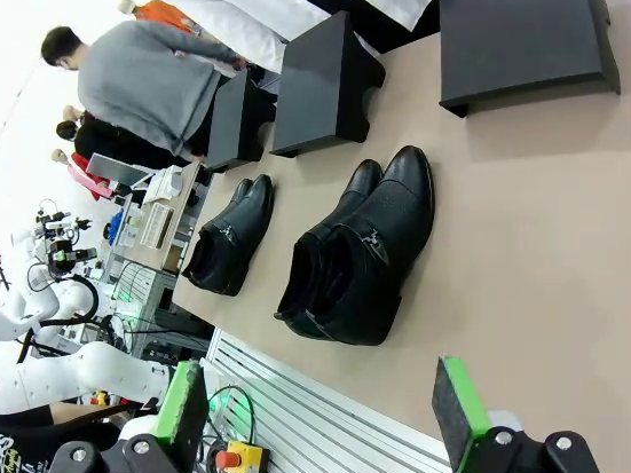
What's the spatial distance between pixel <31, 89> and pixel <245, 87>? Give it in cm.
About 446.9 centimetres.
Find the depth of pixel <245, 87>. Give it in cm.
I'd estimate 98.9 centimetres.
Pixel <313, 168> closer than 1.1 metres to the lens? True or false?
True
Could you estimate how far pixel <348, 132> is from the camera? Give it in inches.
26.3 inches from the camera.
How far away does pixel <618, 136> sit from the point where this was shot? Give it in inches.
Depth: 13.2 inches.
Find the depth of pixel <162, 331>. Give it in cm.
Roughly 195.8 centimetres.
